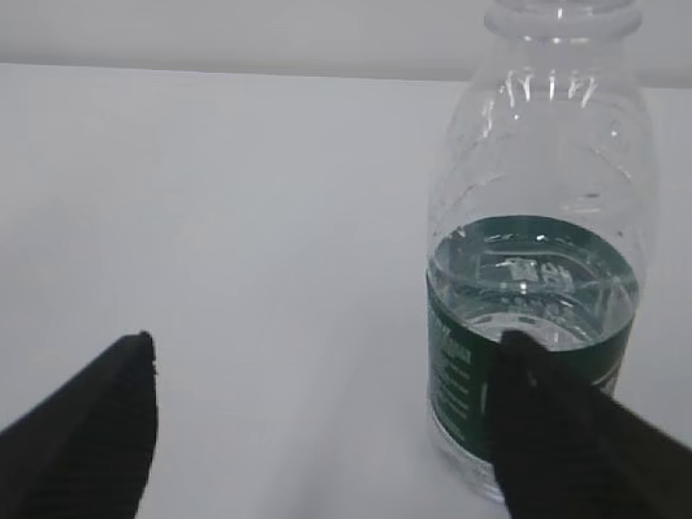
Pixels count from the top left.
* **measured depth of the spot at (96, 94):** 50.1 cm
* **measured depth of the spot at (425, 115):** 44.0 cm
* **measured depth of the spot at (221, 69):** 54.4 cm
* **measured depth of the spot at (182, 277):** 32.3 cm
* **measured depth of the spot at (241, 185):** 38.6 cm
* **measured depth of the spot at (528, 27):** 44.0 cm
